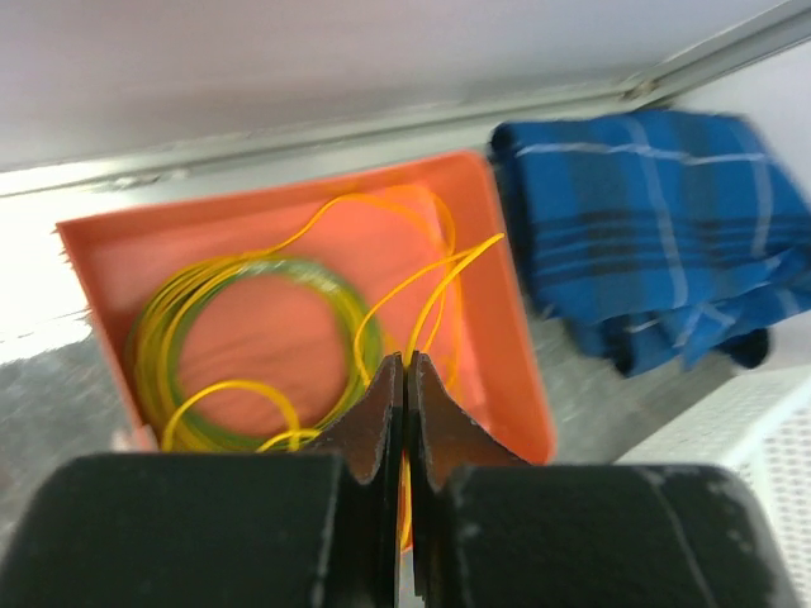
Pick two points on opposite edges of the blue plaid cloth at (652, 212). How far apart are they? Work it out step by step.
Physical size: about 17.2 cm
Opposite edges: (644, 112), (666, 360)
Size in the image = sqrt((666 - 644)^2 + (360 - 112)^2) = 249 px
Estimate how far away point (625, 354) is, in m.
0.337
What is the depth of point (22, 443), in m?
0.215
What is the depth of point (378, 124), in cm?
33.9
